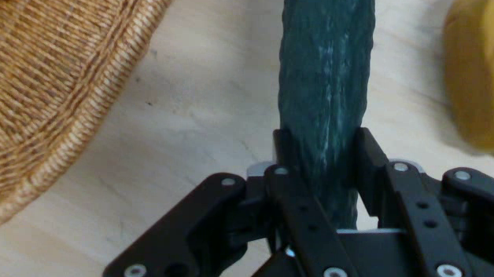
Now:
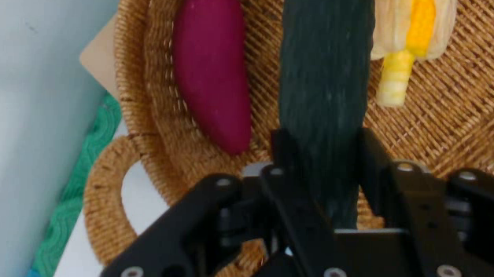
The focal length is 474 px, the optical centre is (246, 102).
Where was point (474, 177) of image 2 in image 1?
on the gripper
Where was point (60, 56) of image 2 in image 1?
out of view
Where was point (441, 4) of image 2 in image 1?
out of view
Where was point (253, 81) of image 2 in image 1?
out of view
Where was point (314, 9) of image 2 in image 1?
moved
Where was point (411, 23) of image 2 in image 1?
out of view
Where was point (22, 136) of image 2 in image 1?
out of view
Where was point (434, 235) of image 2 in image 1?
on the gripper
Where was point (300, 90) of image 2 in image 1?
moved
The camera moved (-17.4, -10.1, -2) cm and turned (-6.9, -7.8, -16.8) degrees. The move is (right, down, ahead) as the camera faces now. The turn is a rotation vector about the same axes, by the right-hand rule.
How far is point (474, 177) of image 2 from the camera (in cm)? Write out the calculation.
In image 1: it moves with the camera, so can't triangulate
Depth ~ 14.9 cm
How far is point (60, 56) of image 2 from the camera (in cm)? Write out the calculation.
In image 1: out of view, so can't triangulate
Depth ~ 52.0 cm
